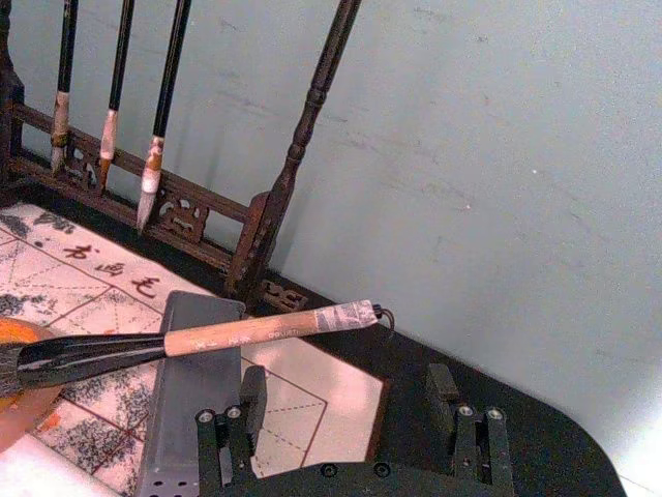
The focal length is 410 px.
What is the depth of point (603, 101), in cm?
32.6
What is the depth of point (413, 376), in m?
0.389
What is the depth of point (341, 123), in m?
0.390
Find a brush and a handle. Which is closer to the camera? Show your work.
Brush: pixel (150, 181), depth ~ 31.1 cm
Handle: pixel (355, 315), depth ~ 21.8 cm
Compare the depths: 21.8 < 31.1
Answer: handle
